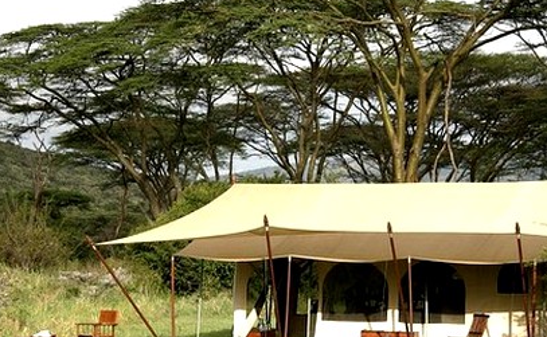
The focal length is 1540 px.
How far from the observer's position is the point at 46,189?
5322 centimetres

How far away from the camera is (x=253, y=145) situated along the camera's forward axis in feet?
148

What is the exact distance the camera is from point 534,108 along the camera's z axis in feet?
138

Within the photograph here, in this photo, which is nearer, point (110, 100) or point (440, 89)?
point (440, 89)

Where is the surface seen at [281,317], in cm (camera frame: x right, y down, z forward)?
(11, 206, 2126)

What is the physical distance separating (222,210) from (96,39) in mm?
17552

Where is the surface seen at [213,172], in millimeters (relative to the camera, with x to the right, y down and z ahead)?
(-1854, 123, 47098)

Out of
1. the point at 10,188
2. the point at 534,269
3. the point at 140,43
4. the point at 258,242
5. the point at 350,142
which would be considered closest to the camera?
the point at 534,269

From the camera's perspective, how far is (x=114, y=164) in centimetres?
4645

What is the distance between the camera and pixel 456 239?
785 inches

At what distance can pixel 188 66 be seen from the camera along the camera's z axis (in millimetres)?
38793

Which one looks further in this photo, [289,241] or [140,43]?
[140,43]

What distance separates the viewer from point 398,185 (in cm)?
2189

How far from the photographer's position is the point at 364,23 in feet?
104

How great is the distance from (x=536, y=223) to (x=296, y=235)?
345 cm

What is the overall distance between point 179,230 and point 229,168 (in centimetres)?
2432

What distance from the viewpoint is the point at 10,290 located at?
27.7 meters

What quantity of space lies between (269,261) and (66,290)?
455 inches

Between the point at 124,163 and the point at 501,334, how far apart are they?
22.4 meters

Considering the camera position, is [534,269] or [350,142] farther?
[350,142]

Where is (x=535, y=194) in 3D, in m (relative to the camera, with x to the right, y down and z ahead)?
(3.48, 0.34, 20.33)

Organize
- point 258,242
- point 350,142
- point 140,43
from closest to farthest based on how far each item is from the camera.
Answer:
1. point 258,242
2. point 140,43
3. point 350,142

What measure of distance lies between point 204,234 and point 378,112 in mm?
23222
